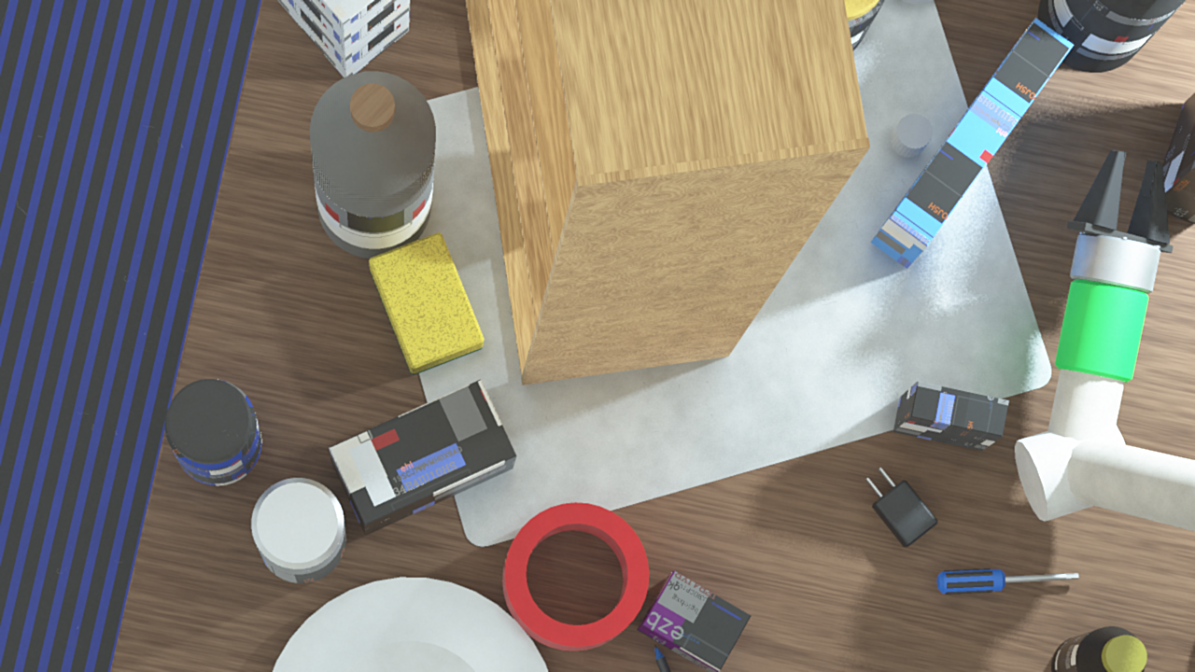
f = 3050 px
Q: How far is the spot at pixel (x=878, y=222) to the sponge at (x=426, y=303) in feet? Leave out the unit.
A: 1.2
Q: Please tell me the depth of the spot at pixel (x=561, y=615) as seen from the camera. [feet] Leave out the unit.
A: 7.6
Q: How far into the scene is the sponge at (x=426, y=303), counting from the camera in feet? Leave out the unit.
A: 7.6
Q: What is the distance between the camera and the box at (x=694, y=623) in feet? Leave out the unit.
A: 7.4
